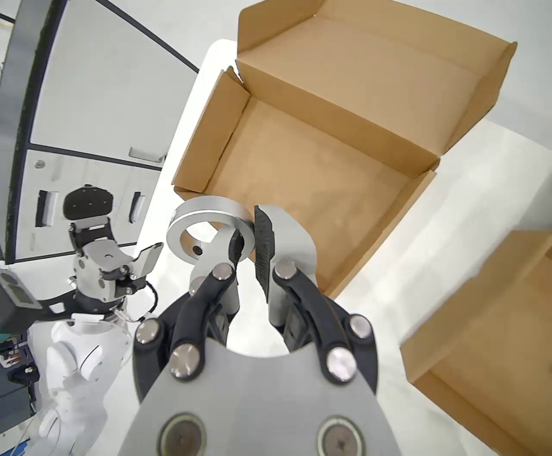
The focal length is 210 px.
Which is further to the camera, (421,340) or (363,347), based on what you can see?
(421,340)

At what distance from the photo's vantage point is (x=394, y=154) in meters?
0.245

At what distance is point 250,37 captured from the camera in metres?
0.292

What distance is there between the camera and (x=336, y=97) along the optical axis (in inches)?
9.67

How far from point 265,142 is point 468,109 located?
273 millimetres

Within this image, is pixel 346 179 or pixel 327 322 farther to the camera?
pixel 346 179

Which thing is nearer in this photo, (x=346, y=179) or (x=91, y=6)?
(x=346, y=179)

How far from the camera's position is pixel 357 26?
12.19 inches

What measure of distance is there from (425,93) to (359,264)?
0.218m

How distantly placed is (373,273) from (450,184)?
15.3cm

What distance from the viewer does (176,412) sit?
0.048 m

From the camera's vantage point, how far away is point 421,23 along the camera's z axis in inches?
10.45

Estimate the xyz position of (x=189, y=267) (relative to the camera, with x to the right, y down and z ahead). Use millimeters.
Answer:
(-167, 104, 459)

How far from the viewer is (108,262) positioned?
239 mm

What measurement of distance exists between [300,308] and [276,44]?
1.251 feet

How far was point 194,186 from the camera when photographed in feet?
1.284

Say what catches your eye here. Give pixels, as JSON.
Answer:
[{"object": "metal ring", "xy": [206, 206]}]

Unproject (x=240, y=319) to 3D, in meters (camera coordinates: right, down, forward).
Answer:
(-0.048, 0.192, 0.403)
